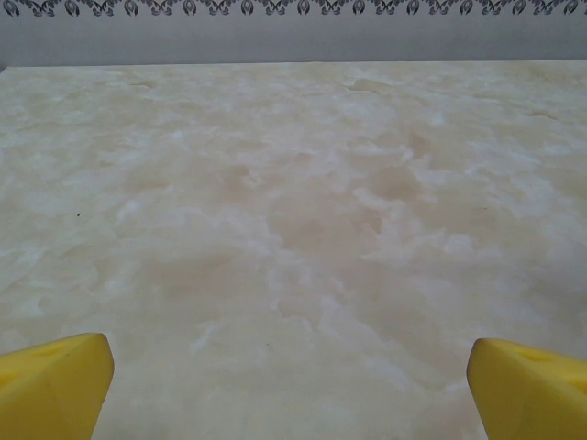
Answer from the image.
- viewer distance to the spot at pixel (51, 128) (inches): 12
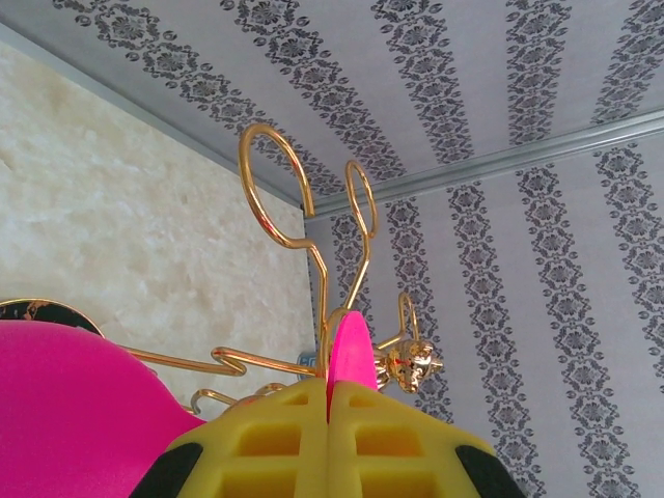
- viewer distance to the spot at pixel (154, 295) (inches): 19
